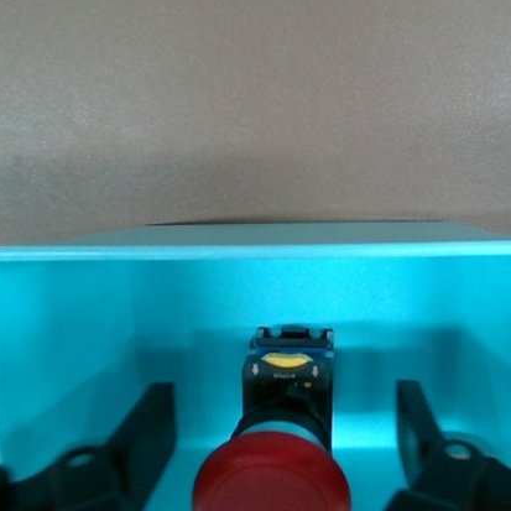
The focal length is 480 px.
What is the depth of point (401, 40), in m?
0.168
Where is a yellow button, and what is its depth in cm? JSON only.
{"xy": [283, 361], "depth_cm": 14.2}
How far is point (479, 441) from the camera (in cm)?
16.6
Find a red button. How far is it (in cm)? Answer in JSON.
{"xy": [270, 470], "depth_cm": 10.5}
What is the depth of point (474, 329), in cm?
16.9
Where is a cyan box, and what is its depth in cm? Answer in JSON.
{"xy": [463, 309], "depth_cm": 18.0}
